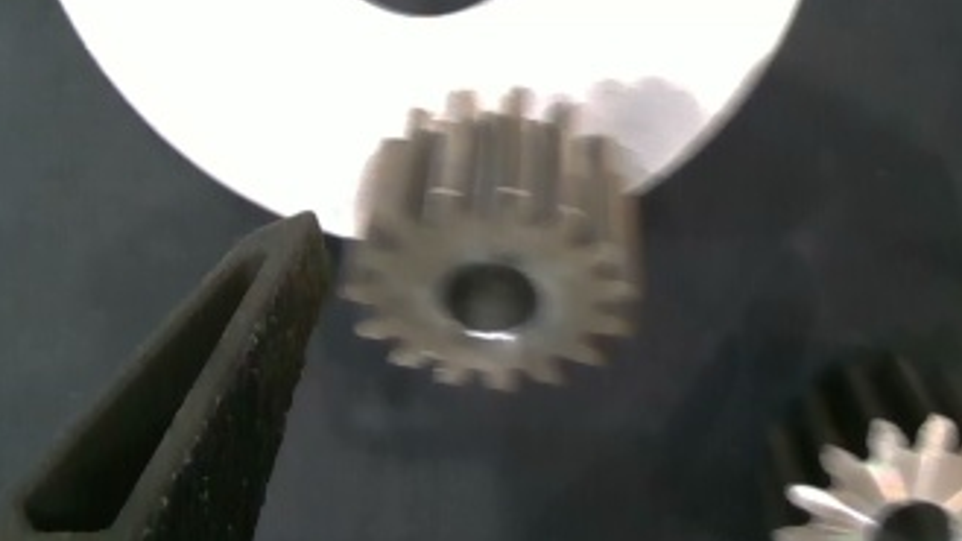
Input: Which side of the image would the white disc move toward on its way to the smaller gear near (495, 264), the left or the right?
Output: Right.
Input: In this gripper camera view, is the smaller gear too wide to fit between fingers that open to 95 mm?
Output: No.
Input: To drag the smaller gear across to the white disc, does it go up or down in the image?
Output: Up.
